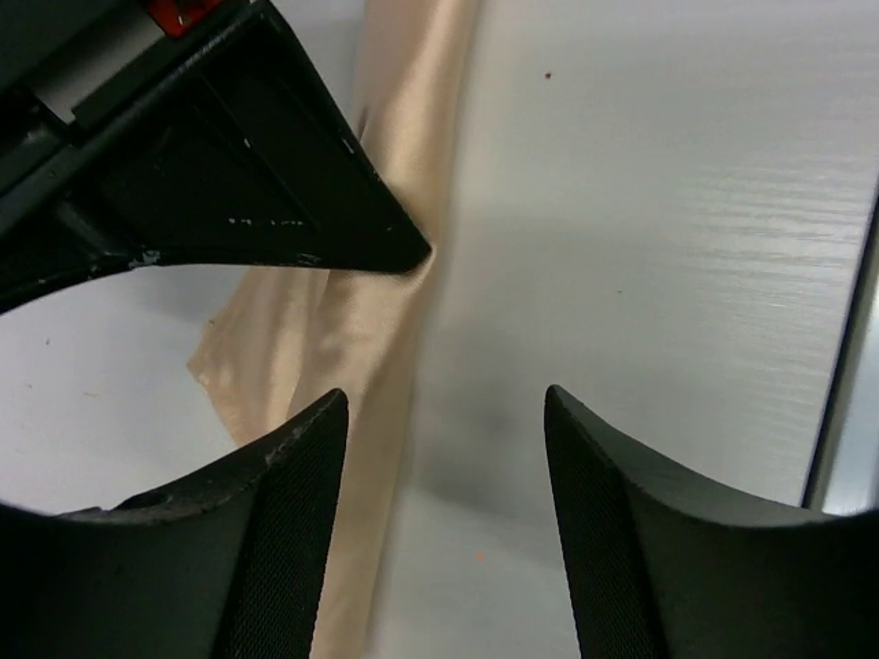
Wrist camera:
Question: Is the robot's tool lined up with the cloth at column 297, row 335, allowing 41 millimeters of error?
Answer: Nope.

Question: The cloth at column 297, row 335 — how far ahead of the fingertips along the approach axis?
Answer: Approximately 47 millimeters.

